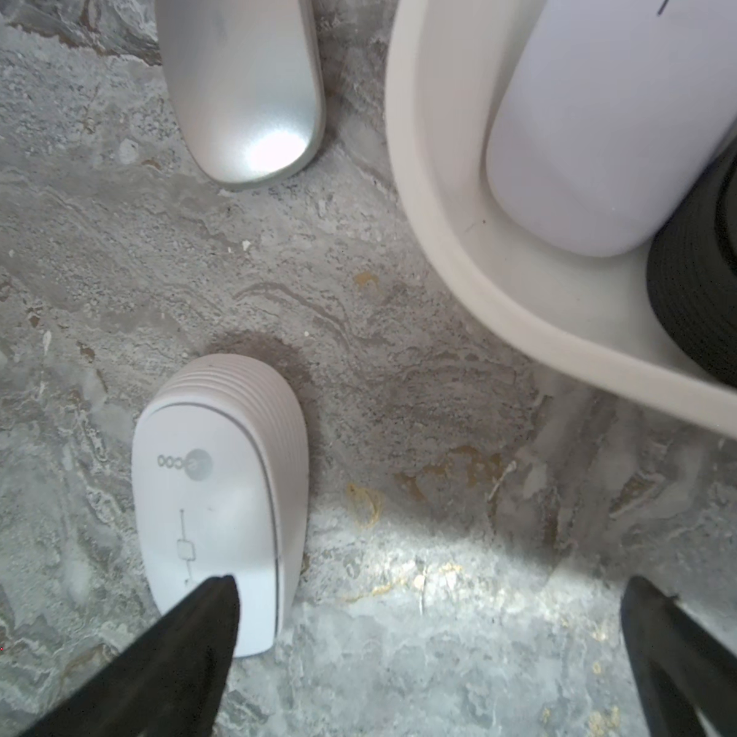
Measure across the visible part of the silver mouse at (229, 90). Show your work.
Actual size ≈ 5.6 cm
Endpoints: (169, 98), (321, 78)
Apparent size = √((321 - 169)² + (98 - 78)²) = 153 px
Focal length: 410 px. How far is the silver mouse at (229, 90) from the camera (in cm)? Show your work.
Depth = focal length · actual size / apparent size = 410 · 5.6 / 153 = 15.0 cm
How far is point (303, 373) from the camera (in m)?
0.155
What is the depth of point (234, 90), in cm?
13.9
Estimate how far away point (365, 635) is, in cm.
14.8
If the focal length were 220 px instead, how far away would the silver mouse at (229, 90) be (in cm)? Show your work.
Depth = focal length · actual size / apparent size = 220 · 5.6 / 153 = 8.1 cm
